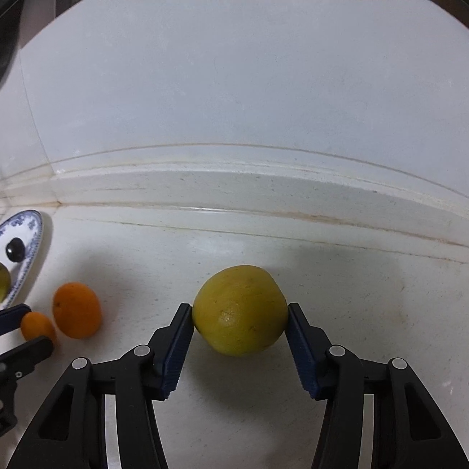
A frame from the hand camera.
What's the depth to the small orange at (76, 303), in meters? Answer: approximately 0.113 m
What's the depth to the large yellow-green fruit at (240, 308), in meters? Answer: approximately 0.095 m
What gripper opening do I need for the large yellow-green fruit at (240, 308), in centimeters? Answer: approximately 4.5 cm
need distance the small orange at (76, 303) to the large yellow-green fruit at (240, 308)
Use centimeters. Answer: approximately 10.8 cm
